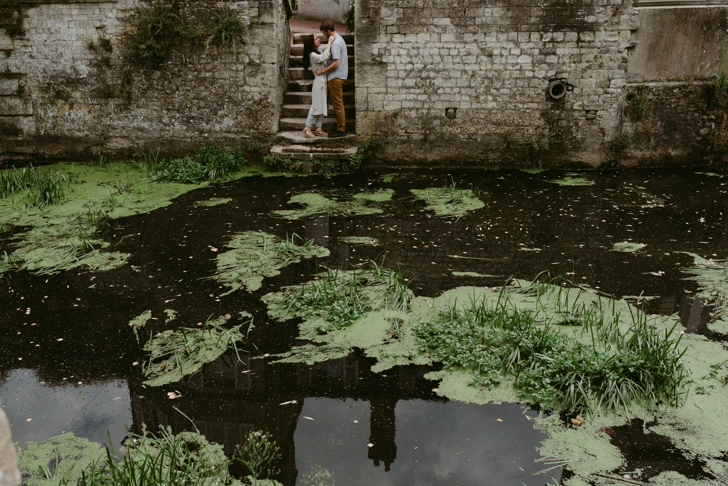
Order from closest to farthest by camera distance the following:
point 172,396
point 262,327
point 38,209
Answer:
1. point 172,396
2. point 262,327
3. point 38,209

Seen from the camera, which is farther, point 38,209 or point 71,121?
point 71,121

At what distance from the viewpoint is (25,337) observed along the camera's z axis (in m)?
4.40

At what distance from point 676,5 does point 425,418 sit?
7413mm

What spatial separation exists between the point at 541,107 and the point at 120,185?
601 cm

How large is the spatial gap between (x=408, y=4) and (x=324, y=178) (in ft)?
8.63

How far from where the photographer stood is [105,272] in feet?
17.5

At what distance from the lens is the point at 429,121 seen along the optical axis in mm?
8396

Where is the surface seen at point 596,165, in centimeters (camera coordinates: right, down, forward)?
(343, -114, 861)

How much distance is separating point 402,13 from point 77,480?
6.87m

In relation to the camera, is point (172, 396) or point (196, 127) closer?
point (172, 396)

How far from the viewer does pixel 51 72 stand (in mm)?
8195

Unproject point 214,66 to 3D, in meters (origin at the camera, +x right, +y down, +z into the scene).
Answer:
(-2.16, -2.54, 8.16)

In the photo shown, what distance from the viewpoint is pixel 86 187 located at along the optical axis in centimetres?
761

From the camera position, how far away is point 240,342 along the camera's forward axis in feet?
14.2

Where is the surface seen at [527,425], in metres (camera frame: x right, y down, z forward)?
(1.00, 1.12, 3.57)

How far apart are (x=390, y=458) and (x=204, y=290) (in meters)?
2.46

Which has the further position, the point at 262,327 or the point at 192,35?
the point at 192,35

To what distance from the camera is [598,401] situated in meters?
3.65

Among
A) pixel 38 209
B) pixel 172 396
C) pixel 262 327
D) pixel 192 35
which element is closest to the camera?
pixel 172 396

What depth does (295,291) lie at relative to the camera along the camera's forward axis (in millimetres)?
4969

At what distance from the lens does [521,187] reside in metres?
7.85

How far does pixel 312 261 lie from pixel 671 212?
4392mm
